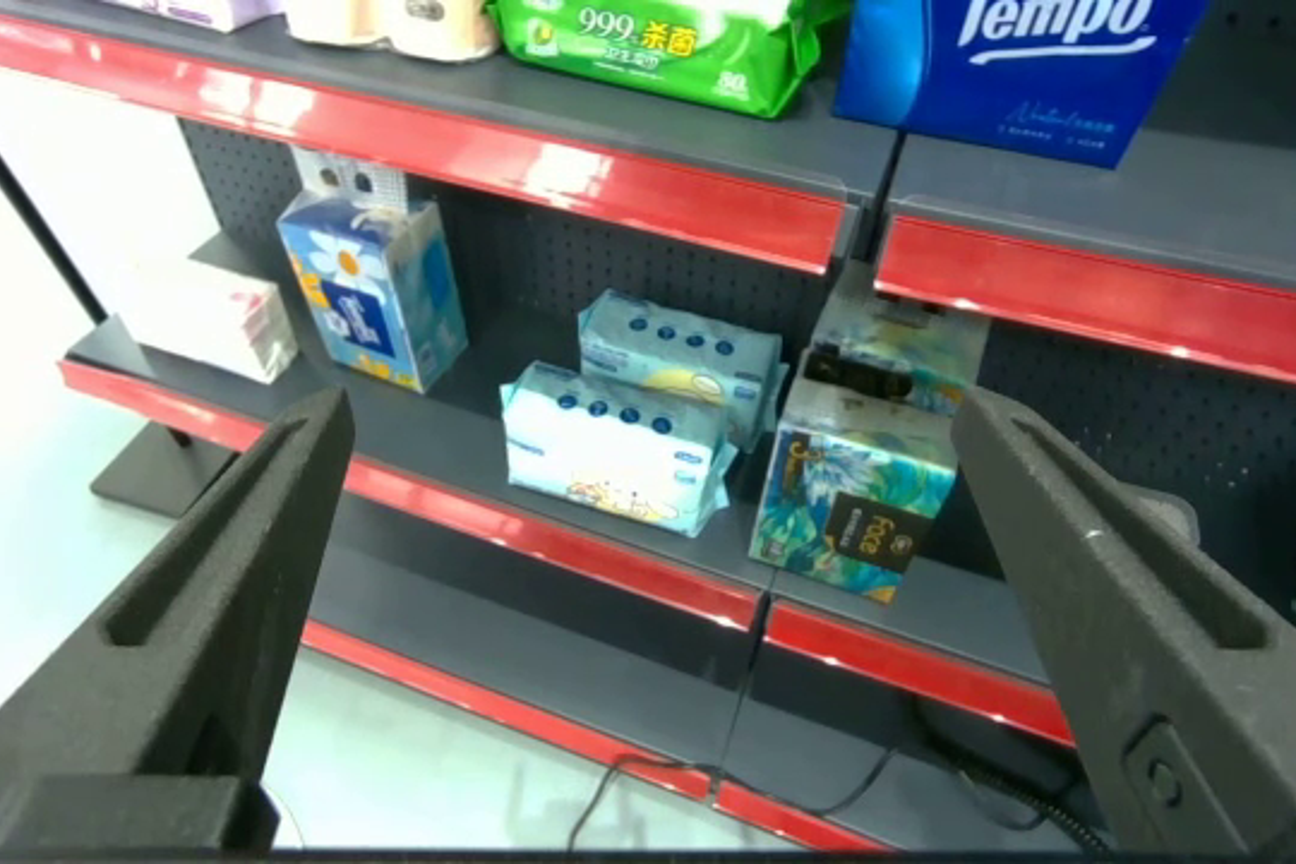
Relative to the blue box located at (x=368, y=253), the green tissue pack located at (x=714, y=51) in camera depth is closer.
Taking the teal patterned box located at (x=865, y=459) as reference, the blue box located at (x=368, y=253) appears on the left side in the photo.
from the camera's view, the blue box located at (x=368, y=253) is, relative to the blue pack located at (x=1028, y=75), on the left.
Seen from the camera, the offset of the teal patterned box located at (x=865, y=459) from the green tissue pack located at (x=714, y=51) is 0.129 m to the right, 0.236 m down and 0.128 m forward.
